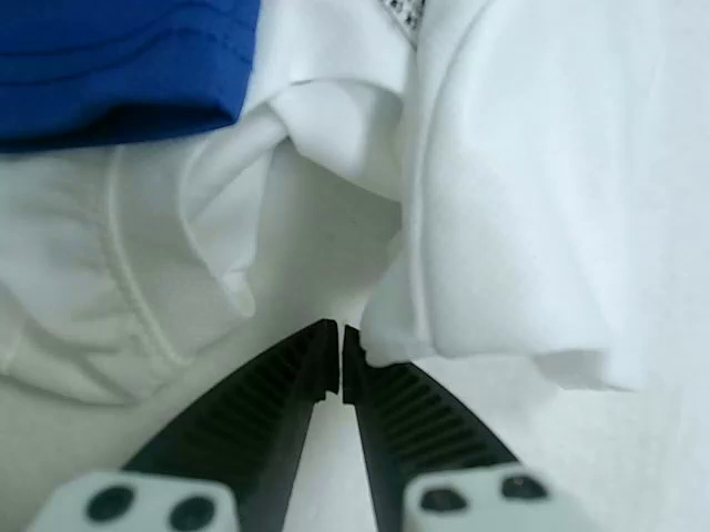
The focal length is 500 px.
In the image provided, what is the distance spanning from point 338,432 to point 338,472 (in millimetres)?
10

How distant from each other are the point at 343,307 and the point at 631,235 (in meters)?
0.086

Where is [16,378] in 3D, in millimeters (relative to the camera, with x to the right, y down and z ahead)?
(-92, 30, 132)

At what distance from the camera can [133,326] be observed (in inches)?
5.20

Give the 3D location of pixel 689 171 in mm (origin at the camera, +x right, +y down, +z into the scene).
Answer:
(96, -28, 149)

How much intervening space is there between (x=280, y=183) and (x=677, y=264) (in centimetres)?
11.7

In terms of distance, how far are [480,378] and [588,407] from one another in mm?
31

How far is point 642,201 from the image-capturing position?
14.7 centimetres

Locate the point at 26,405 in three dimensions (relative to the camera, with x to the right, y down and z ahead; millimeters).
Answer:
(-90, 37, 132)

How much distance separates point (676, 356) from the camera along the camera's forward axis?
0.143 meters

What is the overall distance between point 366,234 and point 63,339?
8.4 centimetres

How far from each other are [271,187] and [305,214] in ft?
0.041

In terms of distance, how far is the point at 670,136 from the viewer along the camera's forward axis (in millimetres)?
150

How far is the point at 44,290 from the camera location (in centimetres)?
13.0

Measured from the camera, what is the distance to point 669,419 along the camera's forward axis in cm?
14.1

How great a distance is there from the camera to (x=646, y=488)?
13.9 centimetres

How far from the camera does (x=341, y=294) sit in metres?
0.140

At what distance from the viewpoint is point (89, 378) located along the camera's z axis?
0.430 feet
